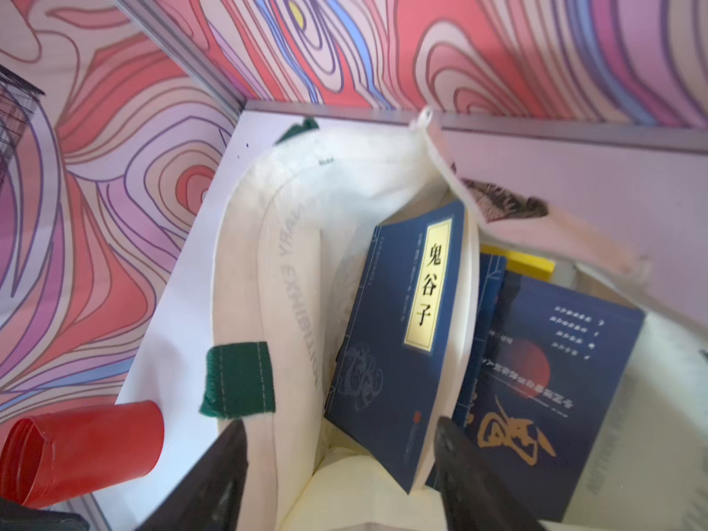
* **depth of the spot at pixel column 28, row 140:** 38.9cm
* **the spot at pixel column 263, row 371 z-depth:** 18.1cm
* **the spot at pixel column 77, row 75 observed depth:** 41.4cm
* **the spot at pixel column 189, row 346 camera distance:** 47.7cm
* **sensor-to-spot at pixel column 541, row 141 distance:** 34.0cm
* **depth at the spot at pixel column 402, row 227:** 26.0cm
